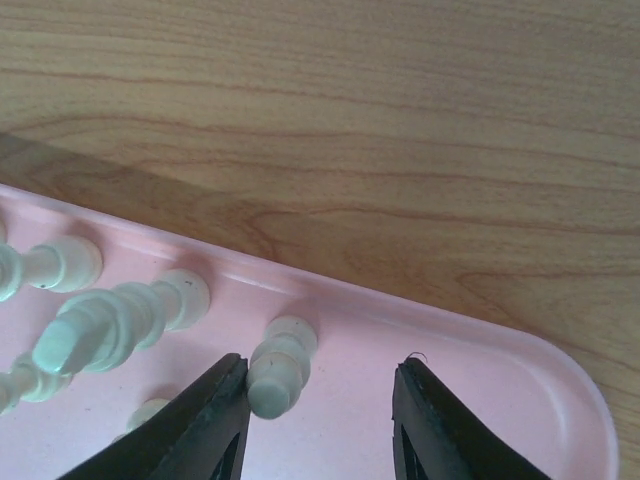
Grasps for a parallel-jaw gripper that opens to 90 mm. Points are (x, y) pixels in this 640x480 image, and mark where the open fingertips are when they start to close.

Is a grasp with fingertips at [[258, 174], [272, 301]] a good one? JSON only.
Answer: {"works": false, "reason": "misses"}

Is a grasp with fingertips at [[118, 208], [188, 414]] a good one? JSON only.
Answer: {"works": true}

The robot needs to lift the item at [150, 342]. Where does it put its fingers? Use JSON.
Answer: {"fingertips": [[48, 313], [247, 320]]}

